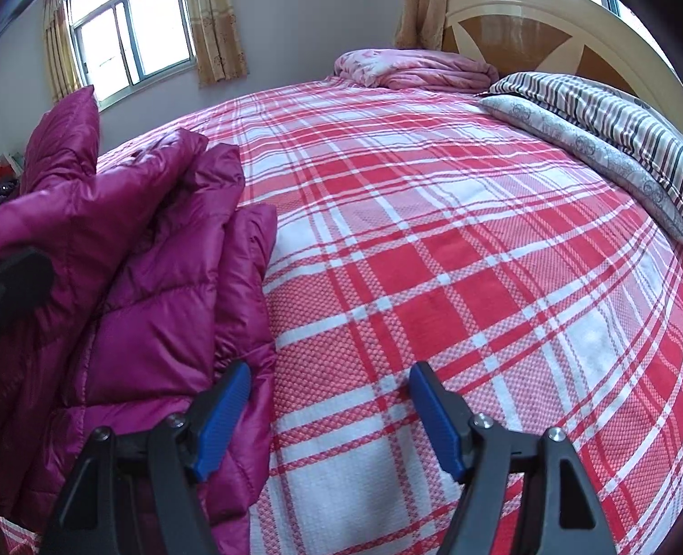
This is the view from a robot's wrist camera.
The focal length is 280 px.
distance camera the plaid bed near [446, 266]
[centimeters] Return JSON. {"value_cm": 16.8}
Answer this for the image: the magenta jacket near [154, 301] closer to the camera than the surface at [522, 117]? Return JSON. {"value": true}
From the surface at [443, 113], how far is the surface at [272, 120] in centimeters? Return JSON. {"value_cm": 35.0}
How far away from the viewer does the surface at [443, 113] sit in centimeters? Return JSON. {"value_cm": 45.9}
